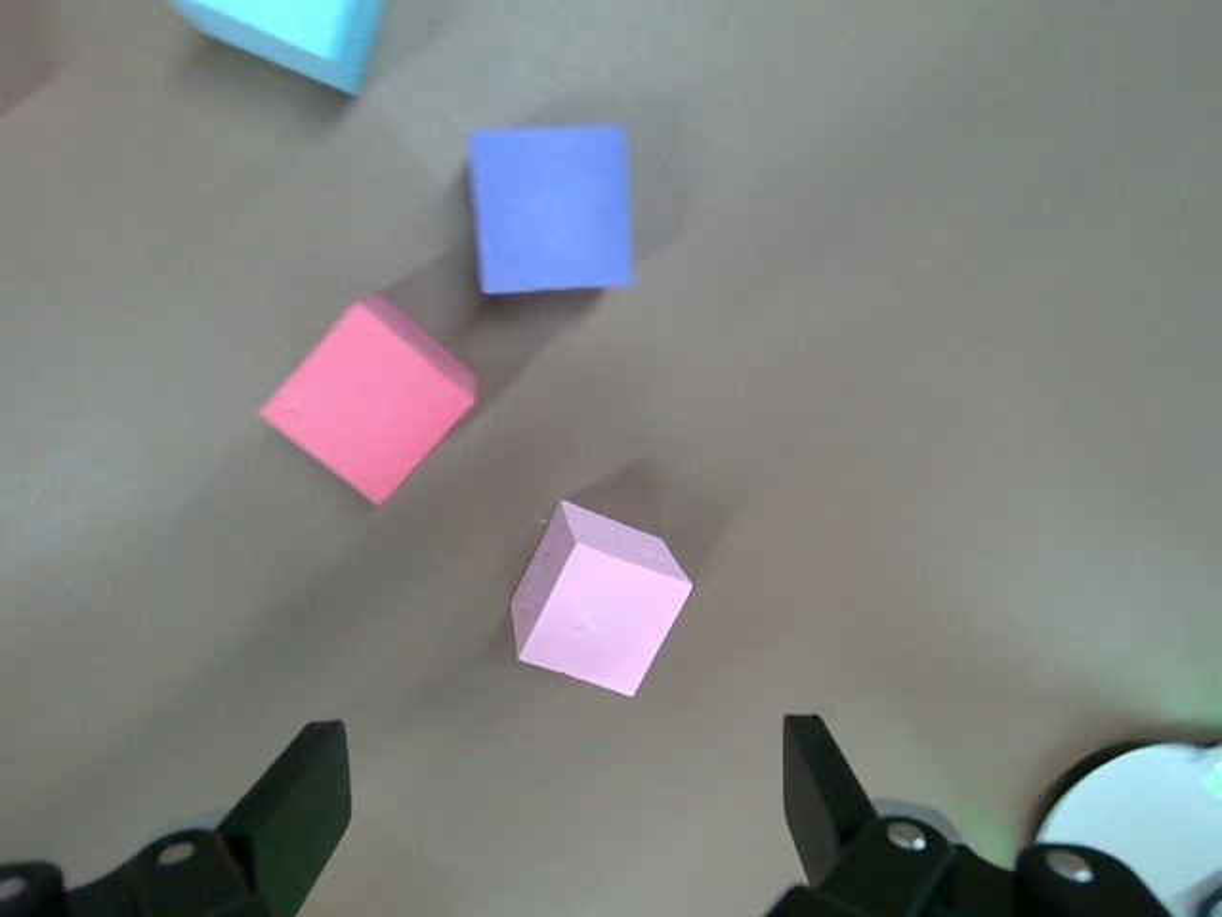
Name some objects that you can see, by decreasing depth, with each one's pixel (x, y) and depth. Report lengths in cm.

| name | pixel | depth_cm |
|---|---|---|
| pink cube | [598, 598] | 33.3 |
| pink cube | [377, 394] | 29.3 |
| blue cube | [552, 203] | 28.2 |

